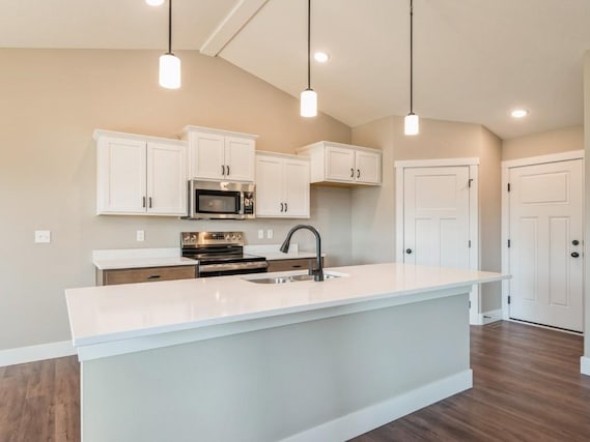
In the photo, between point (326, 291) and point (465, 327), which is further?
point (465, 327)

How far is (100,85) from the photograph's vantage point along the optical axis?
3.74 m

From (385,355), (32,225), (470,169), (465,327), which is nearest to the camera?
(385,355)

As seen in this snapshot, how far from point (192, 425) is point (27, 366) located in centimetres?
252

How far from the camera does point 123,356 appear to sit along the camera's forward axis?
58.3 inches

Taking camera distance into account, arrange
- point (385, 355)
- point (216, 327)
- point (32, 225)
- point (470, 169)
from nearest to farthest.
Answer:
point (216, 327)
point (385, 355)
point (32, 225)
point (470, 169)

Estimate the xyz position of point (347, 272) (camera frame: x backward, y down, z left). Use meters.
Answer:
(-2.75, 0.38, -0.38)

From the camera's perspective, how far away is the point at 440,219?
15.5 ft

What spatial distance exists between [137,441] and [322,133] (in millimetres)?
4392

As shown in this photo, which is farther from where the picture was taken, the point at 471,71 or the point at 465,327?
the point at 471,71

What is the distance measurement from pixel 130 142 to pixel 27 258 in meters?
1.41

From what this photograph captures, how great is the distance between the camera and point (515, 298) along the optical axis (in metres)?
4.82

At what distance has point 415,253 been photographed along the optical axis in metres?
4.79

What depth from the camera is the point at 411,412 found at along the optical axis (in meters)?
2.46

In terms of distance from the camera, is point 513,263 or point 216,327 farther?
point 513,263

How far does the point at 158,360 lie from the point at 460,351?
2.22 m

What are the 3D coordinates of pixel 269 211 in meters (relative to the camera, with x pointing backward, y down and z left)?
(-4.43, -0.11, 0.31)

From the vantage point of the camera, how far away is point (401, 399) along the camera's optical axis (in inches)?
95.4

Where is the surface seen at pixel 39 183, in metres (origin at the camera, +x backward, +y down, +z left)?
(-3.46, -0.35, 2.36)

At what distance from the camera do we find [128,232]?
12.6 feet

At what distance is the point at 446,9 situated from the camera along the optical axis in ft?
9.62

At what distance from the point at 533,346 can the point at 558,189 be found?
6.04ft

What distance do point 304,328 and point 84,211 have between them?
275cm
